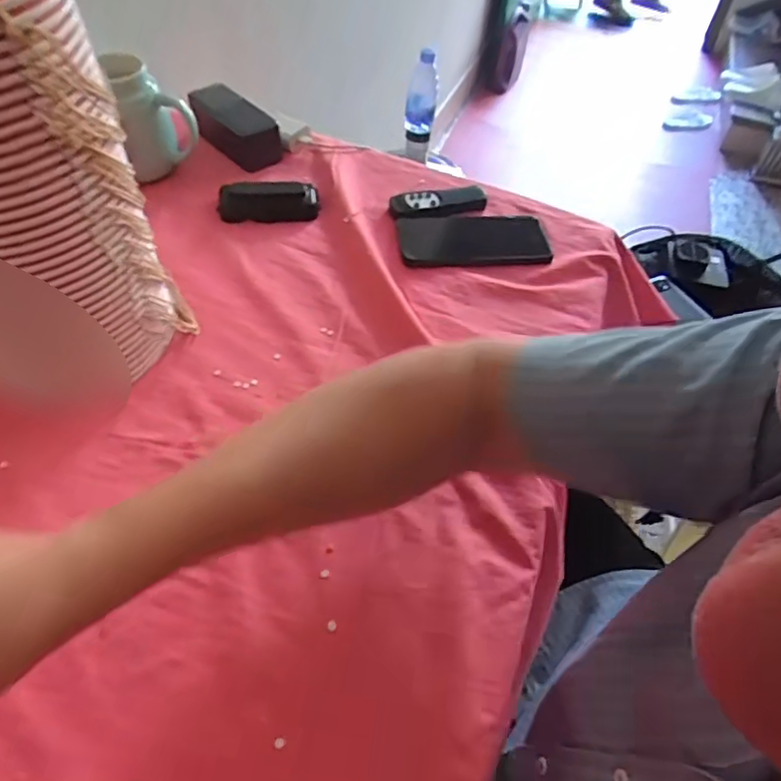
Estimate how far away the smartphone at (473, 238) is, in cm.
65.0
